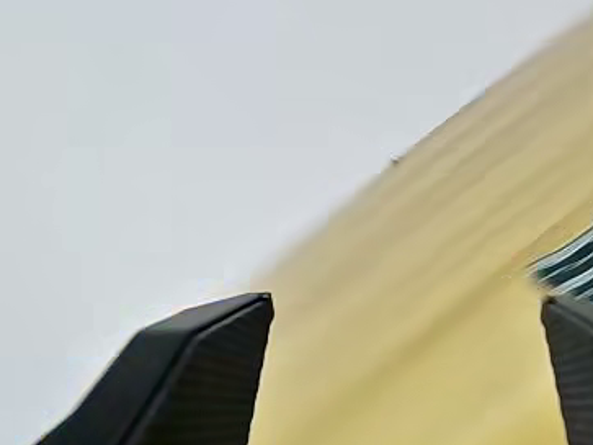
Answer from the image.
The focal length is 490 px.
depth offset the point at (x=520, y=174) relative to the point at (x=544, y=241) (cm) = 12.1
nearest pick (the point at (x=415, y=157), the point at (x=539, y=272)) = point at (x=539, y=272)
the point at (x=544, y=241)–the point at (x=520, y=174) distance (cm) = 14.2
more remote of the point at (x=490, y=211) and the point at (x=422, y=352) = point at (x=490, y=211)
